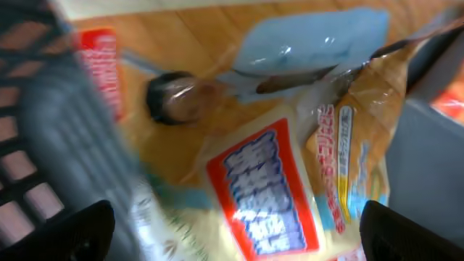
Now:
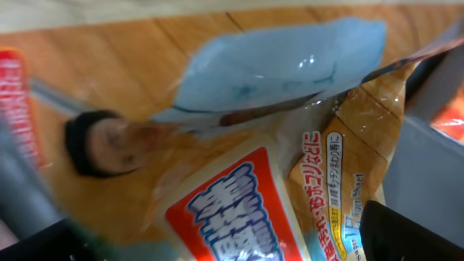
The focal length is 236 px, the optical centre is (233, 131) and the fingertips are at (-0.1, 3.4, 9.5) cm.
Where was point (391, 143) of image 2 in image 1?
[393, 117]
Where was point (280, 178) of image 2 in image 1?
[297, 146]
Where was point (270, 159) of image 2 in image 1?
[290, 129]
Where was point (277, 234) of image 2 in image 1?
[292, 196]
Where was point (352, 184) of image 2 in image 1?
[359, 153]
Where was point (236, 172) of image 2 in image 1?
[262, 138]
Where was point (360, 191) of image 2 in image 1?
[366, 159]
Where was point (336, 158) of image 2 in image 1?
[346, 129]
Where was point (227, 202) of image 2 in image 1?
[253, 164]
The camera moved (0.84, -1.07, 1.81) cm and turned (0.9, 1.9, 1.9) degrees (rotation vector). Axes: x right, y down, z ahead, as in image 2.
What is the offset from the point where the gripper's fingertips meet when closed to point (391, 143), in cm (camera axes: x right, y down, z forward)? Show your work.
Match in image 1: (393, 117)
Lens distortion: small
Without the rotation = (393, 117) rotated by (-0.9, -1.9, -1.9) degrees = (381, 116)
Shift in y = 116 - 143 = -27 px
Pixels from centre = 116 - 131 = -15 px
Depth = (focal length · move down - pixels from centre · move ahead) / shift = (236 · (-1.07) - (-15) · 1.81) / (-27) = (-252.52 - (-27.15)) / (-27) = -225.37 / (-27) = 8.3 cm
Right of the camera = (x - centre x) · depth / focal length = (391 - 233) · 8.3 / 236 = 5.6 cm
Down from the camera = (y - centre y) · depth / focal length = (143 - 131) · 8.3 / 236 = 0.4 cm
Offset = (right, down, depth) - fingertips = (5.6, 0.4, 8.3) - (-0.1, 3.4, 9.5) = (5.7, -3.0, -1.2) cm
Between the fingers? no
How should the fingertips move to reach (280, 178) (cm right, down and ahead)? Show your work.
Match in image 1: (297, 146)
Lens distortion: small
Without the rotation = (297, 146) rotated by (-0.9, -1.9, -1.9) degrees = (289, 148)
Shift in y = 148 - 178 = -30 px
Pixels from centre = 148 - 131 = 17 px
Depth = (focal length · move down - pixels from centre · move ahead) / shift = (236 · (-1.07) - 17 · 1.81) / (-30) = (-252.52 - 30.77) / (-30) = -283.29 / (-30) = 9.4 cm
Right of the camera = (x - centre x) · depth / focal length = (280 - 233) · 9.4 / 236 = 1.9 cm
Down from the camera = (y - centre y) · depth / focal length = (178 - 131) · 9.4 / 236 = 1.9 cm
Offset = (right, down, depth) - fingertips = (1.9, 1.9, 9.4) - (-0.1, 3.4, 9.5) = (2.0, -1.5, -0.1) cm
Between the fingers? maybe
